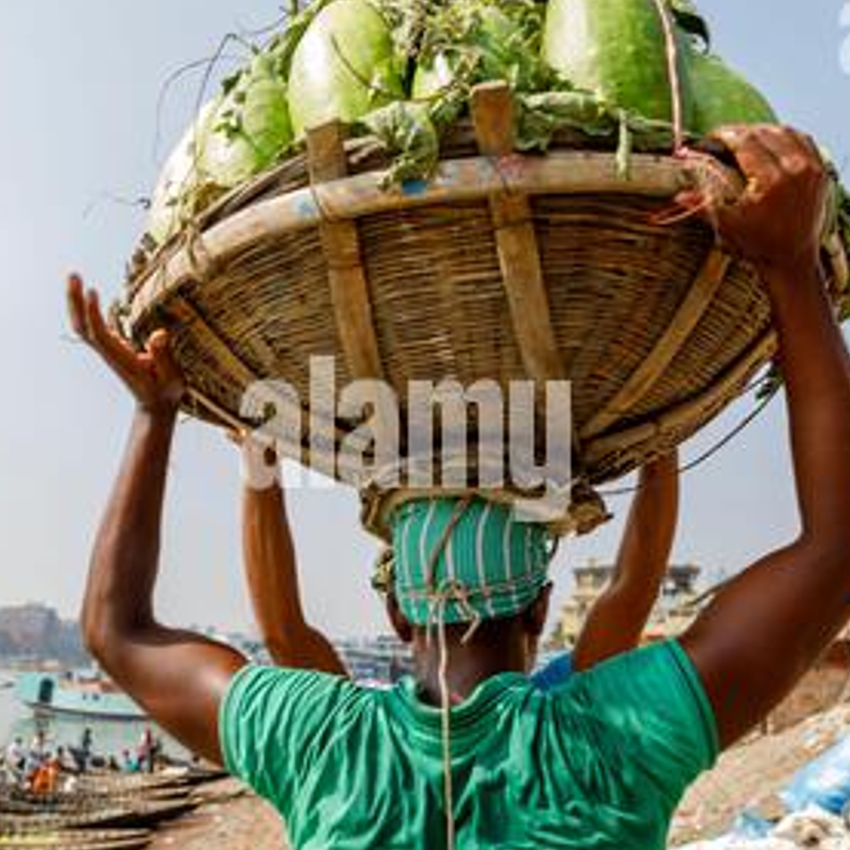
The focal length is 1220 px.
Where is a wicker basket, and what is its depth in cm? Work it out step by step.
Location: (471, 289)
Edge pixels: (139, 271), (845, 283)
Apparent span = sqrt((845 - 139)**2 + (283 - 271)**2) = 706 px
Physical span ~ 69.7 cm
Distance from the camera = focal length * physical span / apparent span = 1220 * 69.7 / 706 = 120.4 cm
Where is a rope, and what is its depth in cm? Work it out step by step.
Location: (710, 452)
Edge pixels: (609, 495), (771, 403)
Apparent span = sqrt((771 - 609)**2 + (495 - 403)**2) = 186 px
Physical span ~ 21.1 cm
Distance from the camera = focal length * physical span / apparent span = 1220 * 21.1 / 186 = 138.4 cm
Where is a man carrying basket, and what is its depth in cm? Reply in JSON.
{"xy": [483, 618], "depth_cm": 124.4}
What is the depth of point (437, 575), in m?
1.25
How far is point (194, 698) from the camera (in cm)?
123.4
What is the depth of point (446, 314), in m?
1.21
